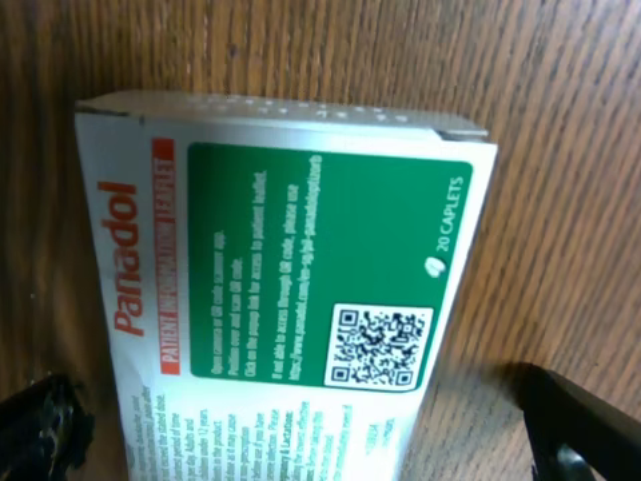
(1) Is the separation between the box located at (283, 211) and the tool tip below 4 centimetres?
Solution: No.
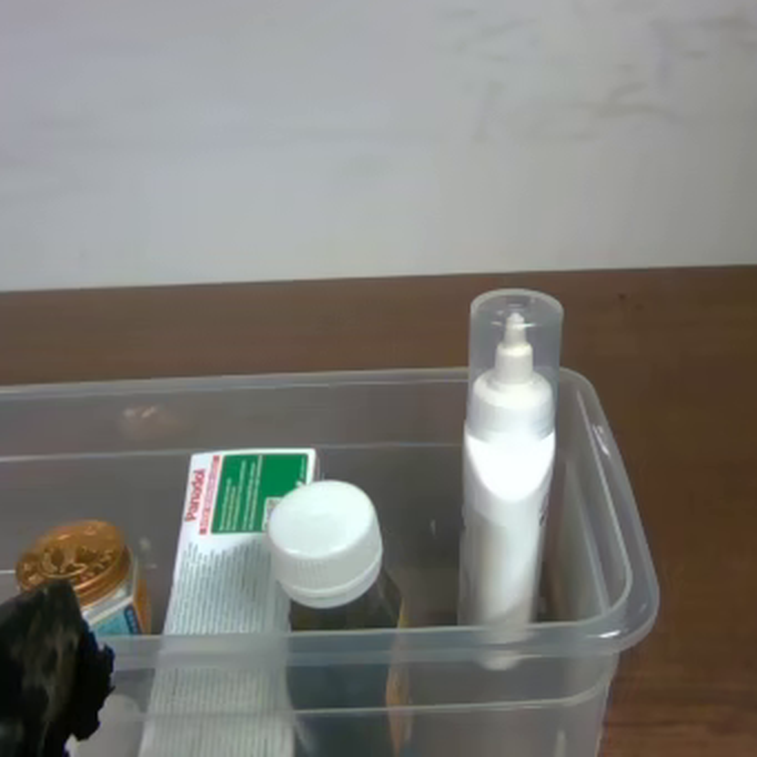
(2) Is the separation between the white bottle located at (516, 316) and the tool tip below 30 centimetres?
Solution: Yes.
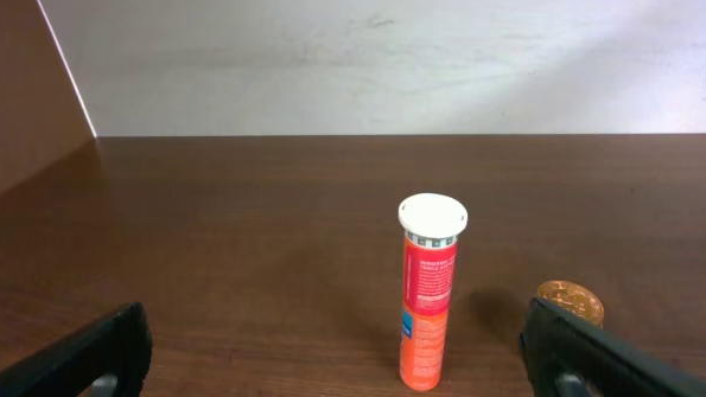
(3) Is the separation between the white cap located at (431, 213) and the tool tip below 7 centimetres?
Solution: No.
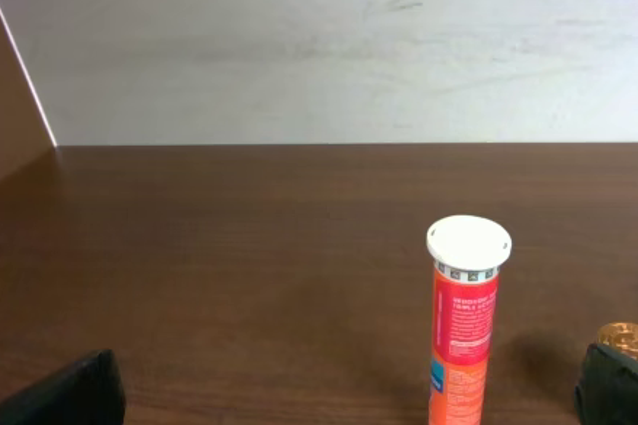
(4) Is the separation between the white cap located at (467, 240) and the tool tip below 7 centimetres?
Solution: No.
